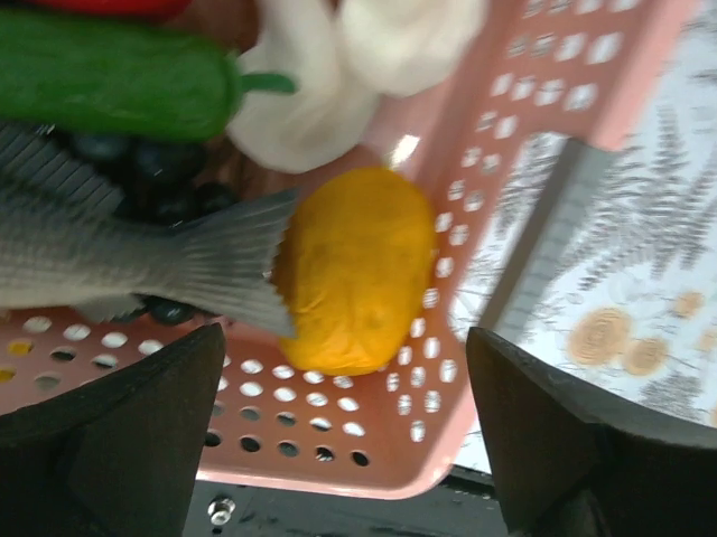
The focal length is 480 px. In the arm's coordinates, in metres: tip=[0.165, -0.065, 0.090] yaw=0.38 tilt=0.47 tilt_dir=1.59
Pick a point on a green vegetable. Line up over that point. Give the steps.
Green vegetable: pixel (92, 75)
Spot straight below the gripper: (330, 289)
Gap right in the image ≈ -0.065 m
Gap up in the image ≈ 0.074 m
Image right, in the arm's axes = (cos(yaw), sin(yaw)) = (cos(0.38), sin(0.38)) = (0.929, 0.371)
Image up, in the arm's axes = (-sin(yaw), cos(yaw)) = (-0.371, 0.929)
Move = gap right × image right + gap up × image up = -0.065 × (0.929, 0.371) + 0.074 × (-0.371, 0.929) = (-0.088, 0.045) m
Goal = tip + move = (0.165, -0.065) + (-0.088, 0.045) = (0.077, -0.020) m
Length of the move = √((-0.088)² + 0.045²) = 0.099 m
Lined up to begin with (within 0.02 m)? 0.099 ≥ 0.02, so no
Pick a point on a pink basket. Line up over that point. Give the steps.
Pink basket: pixel (353, 436)
Spot straight below the gripper: (330, 289)
Gap right in the image ≈ 0.007 m
Gap up in the image ≈ -0.064 m
Image right, in the arm's axes = (cos(yaw), sin(yaw)) = (cos(0.38), sin(0.38)) = (0.929, 0.371)
Image up, in the arm's axes = (-sin(yaw), cos(yaw)) = (-0.371, 0.929)
Move = gap right × image right + gap up × image up = 0.007 × (0.929, 0.371) + (-0.064) × (-0.371, 0.929) = (0.030, -0.057) m
Goal = tip + move = (0.165, -0.065) + (0.030, -0.057) = (0.195, -0.122) m
Length of the move = √(0.030² + (-0.057)²) = 0.064 m
Lined up to begin with (within 0.02 m)? 0.064 ≥ 0.02, so no
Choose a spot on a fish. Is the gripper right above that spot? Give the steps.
Fish: pixel (0, 235)
Spot straight below the gripper: (330, 289)
Gap right in the image ≈ -0.109 m
Gap up in the image ≈ 0.024 m
Image right, in the arm's axes = (cos(yaw), sin(yaw)) = (cos(0.38), sin(0.38)) = (0.929, 0.371)
Image up, in the arm's axes = (-sin(yaw), cos(yaw)) = (-0.371, 0.929)
Move = gap right × image right + gap up × image up = -0.109 × (0.929, 0.371) + 0.024 × (-0.371, 0.929) = (-0.110, -0.018) m
Goal = tip + move = (0.165, -0.065) + (-0.110, -0.018) = (0.055, -0.083) m
Length of the move = √((-0.110)² + (-0.018)²) = 0.111 m
Lined up (within 0.02 m)? 0.111 ≥ 0.02, so no
